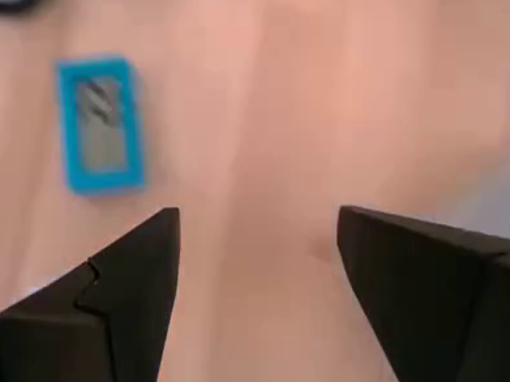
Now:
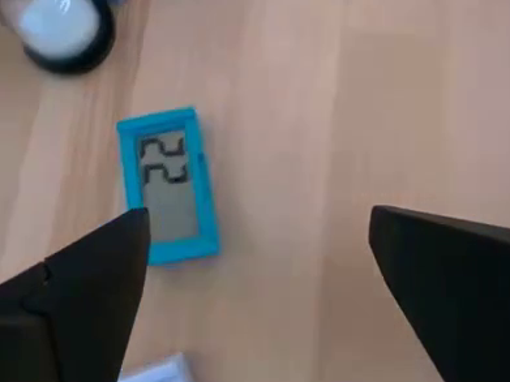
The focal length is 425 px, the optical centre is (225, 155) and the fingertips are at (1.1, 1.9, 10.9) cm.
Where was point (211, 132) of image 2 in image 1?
[144, 79]
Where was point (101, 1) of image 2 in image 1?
out of view
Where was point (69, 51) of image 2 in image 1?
out of view
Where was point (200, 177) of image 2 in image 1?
[131, 121]
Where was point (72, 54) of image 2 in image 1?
out of view
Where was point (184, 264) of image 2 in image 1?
[112, 195]
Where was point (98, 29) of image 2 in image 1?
out of view
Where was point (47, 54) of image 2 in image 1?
out of view
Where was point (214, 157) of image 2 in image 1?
[145, 101]
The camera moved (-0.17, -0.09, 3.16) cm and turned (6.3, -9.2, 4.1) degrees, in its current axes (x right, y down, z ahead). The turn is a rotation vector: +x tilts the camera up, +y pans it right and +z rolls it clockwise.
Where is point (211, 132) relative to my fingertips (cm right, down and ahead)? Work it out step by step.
Match in image 1: (144, 79)
Lens distortion: small
Without the rotation = (144, 79) rotated by (-6.3, 9.2, -4.1) degrees = (210, 131)
Shift in x = 210 - 211 = -1 px, too small to triangulate
Depth ~ 19.4 cm
Right of the camera = (x - centre x) * depth / focal length = (211 - 225) * 19.4 / 425 = -0.6 cm
Down from the camera = (y - centre y) * depth / focal length = (132 - 155) * 19.4 / 425 = -1.0 cm
Offset = (right, down, depth) - fingertips = (-0.6, -1.0, 19.4) - (1.1, 1.9, 10.9) = (-1.7, -2.9, 8.5) cm
Between the fingers? no
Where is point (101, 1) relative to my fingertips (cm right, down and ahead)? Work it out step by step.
Match in image 1: out of view, so can't triangulate
Depth ~ 20.4 cm
Right of the camera = (x - centre x) * depth / focal length = (101 - 225) * 20.4 / 425 = -6.0 cm
Down from the camera = (y - centre y) * depth / focal length = (1 - 155) * 20.4 / 425 = -7.4 cm
Offset = (right, down, depth) - fingertips = (-6.0, -7.4, 20.4) - (1.1, 1.9, 10.9) = (-7.1, -9.3, 9.5) cm
Between the fingers? no
